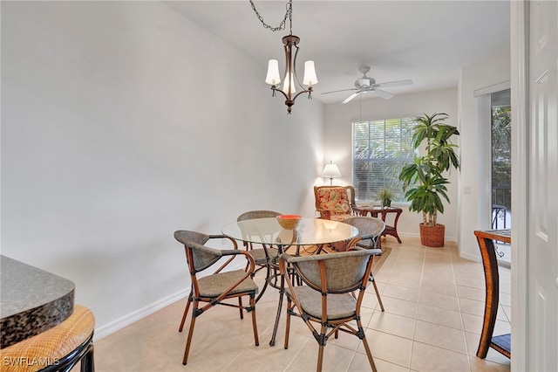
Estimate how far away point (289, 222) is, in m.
2.322
